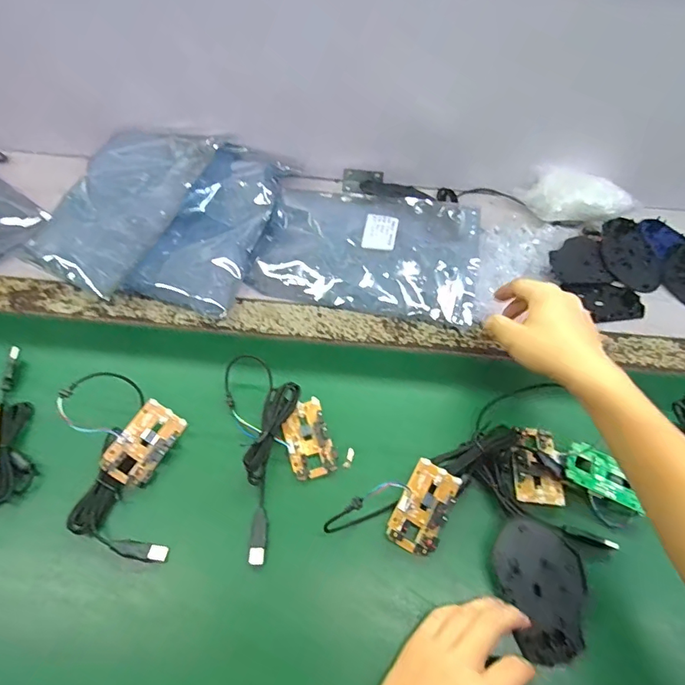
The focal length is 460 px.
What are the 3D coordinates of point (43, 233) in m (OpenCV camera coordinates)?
(-0.400, -0.146, 0.609)

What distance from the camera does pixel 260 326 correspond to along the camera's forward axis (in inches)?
21.39

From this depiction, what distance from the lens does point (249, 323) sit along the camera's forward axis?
1.787 feet

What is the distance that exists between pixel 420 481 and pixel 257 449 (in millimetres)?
158

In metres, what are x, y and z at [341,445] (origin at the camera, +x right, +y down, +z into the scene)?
(-0.002, 0.108, 0.478)

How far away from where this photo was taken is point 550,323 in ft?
1.290

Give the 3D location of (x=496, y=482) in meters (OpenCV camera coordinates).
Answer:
(0.148, 0.135, 0.438)

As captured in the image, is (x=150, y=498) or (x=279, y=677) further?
(x=150, y=498)

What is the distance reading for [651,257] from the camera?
2.061 ft

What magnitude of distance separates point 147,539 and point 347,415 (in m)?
0.226

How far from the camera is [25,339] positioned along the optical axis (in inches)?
20.69

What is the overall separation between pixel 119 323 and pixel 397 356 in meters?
0.332

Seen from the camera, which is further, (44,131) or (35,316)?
(44,131)

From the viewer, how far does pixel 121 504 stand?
1.429 feet

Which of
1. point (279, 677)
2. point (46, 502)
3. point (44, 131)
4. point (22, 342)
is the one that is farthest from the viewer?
point (44, 131)

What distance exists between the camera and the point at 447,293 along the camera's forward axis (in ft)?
1.829

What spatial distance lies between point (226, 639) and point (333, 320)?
336 mm

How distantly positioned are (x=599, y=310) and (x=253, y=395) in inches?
17.43

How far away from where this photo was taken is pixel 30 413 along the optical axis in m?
0.481

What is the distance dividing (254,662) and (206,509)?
13.4cm

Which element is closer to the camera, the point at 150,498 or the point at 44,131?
the point at 150,498

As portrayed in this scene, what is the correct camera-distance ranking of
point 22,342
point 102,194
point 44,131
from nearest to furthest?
point 22,342
point 102,194
point 44,131

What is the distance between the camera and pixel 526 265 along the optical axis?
23.48 inches
